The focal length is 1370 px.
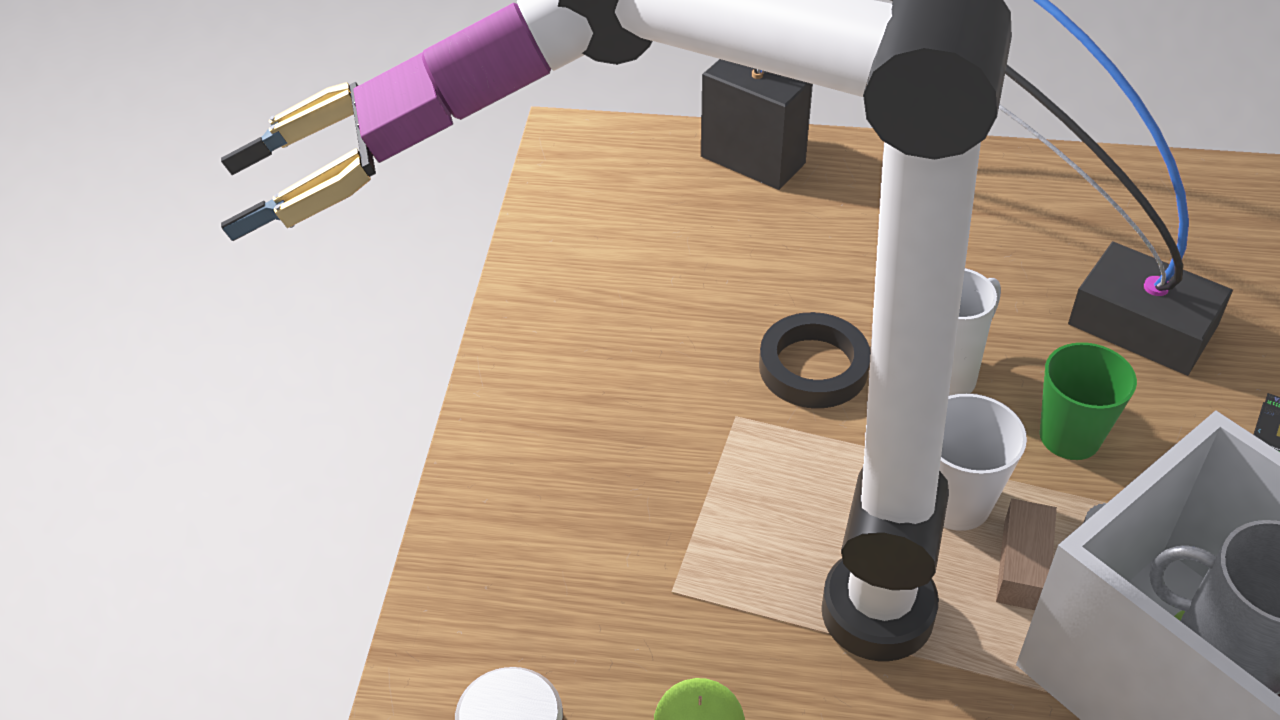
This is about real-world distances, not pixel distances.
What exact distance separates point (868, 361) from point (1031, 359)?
0.17 meters

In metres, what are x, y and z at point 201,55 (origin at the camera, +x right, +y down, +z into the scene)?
(-1.054, -0.732, 3.295)

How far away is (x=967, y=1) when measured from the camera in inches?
29.57

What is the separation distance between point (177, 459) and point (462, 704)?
1.52 metres

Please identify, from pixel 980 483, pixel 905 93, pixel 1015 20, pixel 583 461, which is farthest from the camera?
pixel 1015 20

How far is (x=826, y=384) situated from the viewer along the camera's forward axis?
1322 mm

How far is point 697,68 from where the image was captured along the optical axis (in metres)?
3.23

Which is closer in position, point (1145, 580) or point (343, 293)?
point (1145, 580)

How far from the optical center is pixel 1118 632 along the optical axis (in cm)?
100.7

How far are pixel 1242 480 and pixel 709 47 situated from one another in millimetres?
567

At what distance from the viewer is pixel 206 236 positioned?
284.7 centimetres

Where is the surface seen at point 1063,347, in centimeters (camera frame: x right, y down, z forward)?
(39.0, -1.2, 126.3)

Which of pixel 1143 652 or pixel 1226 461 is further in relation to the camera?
pixel 1226 461

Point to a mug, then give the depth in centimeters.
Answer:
(1226, 605), 97.2 centimeters

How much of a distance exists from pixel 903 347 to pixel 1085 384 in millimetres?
466

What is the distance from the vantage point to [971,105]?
29.05 inches

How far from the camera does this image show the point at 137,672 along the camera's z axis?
2148 mm

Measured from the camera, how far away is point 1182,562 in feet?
3.93
